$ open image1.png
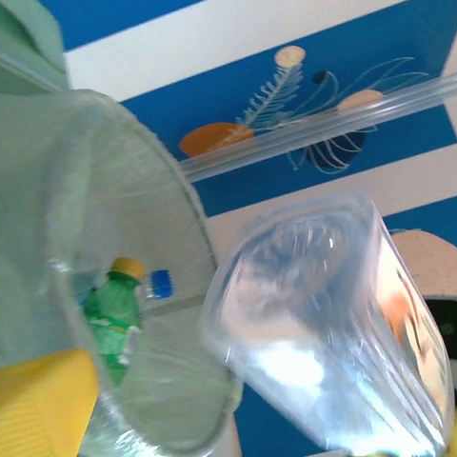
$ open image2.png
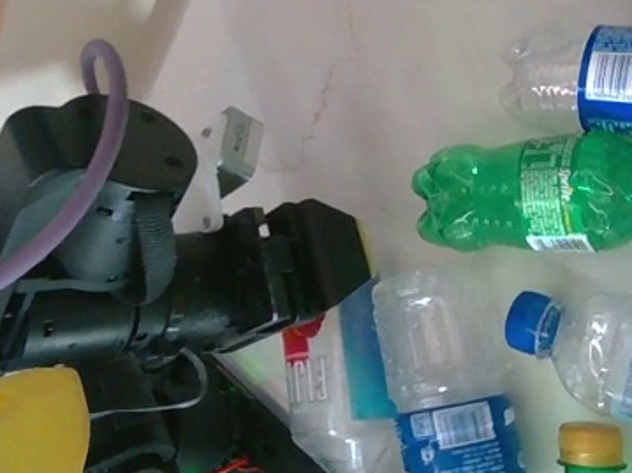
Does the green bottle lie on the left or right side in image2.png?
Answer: Right
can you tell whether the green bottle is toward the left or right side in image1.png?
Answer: Left
